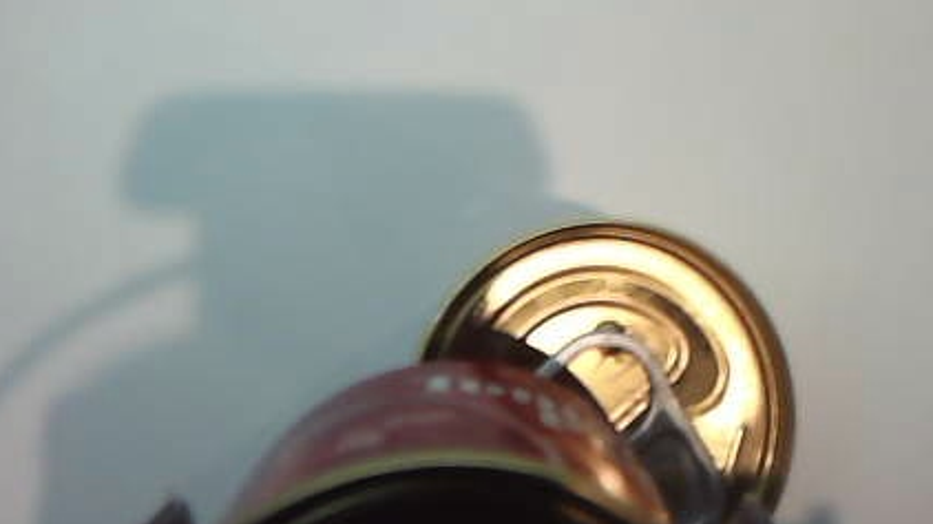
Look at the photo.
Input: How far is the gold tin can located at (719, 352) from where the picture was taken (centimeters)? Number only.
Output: 14.1
